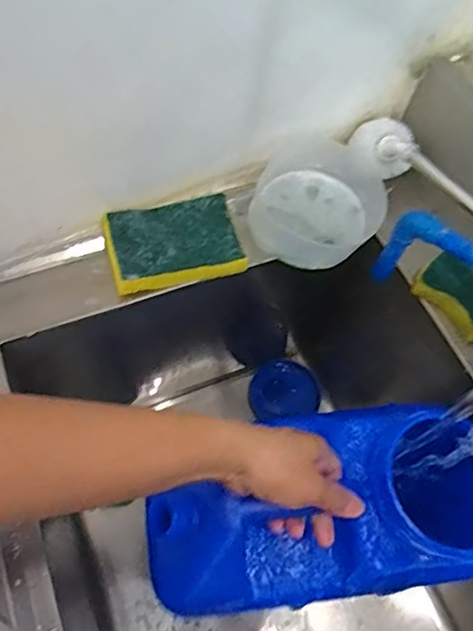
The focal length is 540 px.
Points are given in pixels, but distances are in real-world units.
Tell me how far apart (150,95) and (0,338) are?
0.946ft

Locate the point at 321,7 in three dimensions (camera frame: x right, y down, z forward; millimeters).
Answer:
(83, -301, 514)

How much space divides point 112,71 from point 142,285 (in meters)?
0.22

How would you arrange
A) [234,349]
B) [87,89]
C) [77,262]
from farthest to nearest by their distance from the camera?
[234,349] > [77,262] > [87,89]

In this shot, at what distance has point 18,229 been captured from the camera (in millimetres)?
556

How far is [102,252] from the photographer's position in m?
0.60

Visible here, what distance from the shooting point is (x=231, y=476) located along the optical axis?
1.383 feet

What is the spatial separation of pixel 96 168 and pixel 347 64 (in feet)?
1.00

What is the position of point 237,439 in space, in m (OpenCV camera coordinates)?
(0.000, 0.090, 0.406)

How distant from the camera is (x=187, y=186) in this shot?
2.089 ft

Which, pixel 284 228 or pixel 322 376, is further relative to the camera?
pixel 322 376

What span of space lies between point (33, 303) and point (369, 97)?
1.539 feet

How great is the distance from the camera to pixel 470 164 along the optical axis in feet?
2.00

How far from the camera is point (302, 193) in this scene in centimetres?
66.4

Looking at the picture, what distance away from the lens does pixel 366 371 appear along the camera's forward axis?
0.96m

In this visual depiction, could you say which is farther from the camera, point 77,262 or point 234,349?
point 234,349

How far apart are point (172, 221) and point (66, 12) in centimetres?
27.0

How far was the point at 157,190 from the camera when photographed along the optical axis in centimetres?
60.9

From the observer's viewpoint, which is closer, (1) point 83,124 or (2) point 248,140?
(1) point 83,124

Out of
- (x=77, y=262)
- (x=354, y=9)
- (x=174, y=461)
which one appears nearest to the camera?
(x=174, y=461)

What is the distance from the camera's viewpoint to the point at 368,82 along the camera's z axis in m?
0.64

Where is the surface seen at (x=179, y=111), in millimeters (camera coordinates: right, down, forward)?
(-58, -205, 525)

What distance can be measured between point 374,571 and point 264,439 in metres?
0.18
